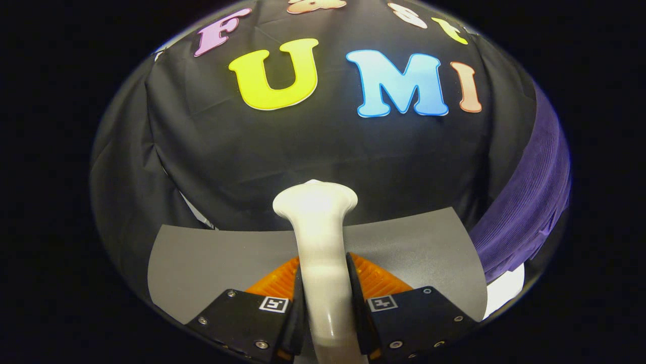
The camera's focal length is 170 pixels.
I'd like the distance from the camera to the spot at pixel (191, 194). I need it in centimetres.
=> 55.0 centimetres
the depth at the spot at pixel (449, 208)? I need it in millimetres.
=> 180 millimetres
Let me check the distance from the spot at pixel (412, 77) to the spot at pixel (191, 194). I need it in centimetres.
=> 103.6 centimetres
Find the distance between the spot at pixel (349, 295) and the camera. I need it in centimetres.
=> 8.8 centimetres
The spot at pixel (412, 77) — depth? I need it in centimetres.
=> 39.6 centimetres
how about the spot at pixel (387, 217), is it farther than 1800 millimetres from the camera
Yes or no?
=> No
